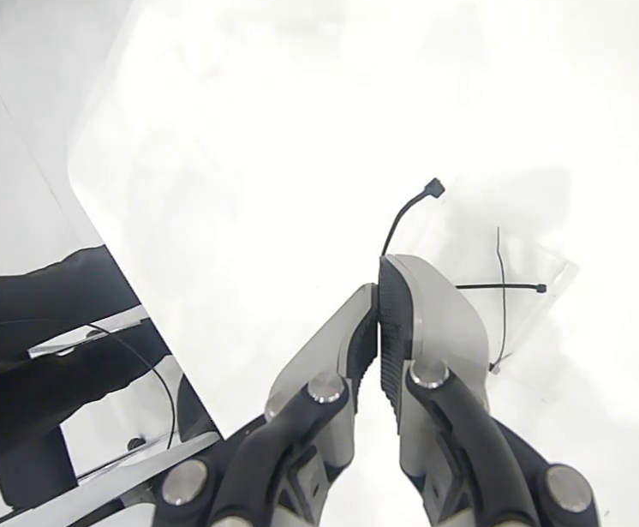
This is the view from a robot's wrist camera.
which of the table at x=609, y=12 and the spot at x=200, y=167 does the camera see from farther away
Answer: the spot at x=200, y=167
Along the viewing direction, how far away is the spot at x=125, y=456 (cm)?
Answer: 158.0cm
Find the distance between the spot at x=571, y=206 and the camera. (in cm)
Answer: 19.8cm
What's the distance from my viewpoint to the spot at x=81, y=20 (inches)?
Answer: 62.4in
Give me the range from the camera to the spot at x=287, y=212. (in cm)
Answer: 30.8cm
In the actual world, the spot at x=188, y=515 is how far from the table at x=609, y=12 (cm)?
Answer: 27.2cm
